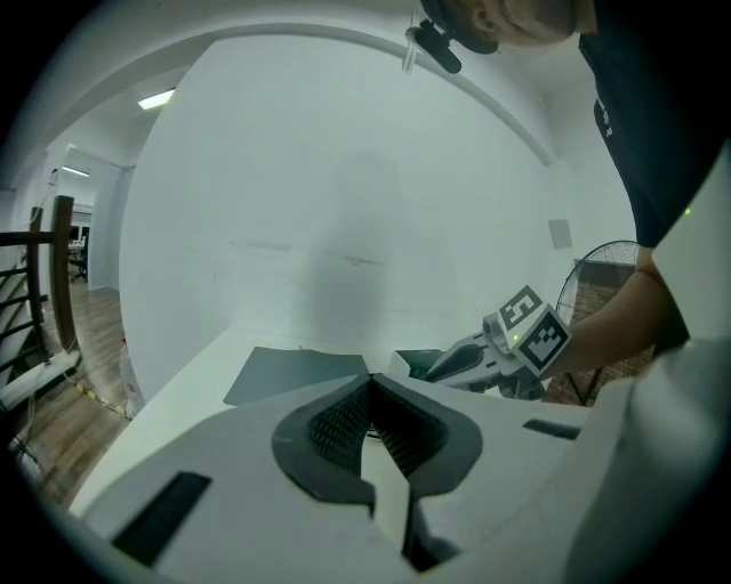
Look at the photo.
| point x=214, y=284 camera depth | 18.0 inches |
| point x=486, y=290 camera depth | 29.1 inches |
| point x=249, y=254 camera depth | 18.8 inches |
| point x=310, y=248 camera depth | 20.5 inches |
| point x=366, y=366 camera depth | 18.3 inches |
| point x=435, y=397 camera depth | 2.7 inches |
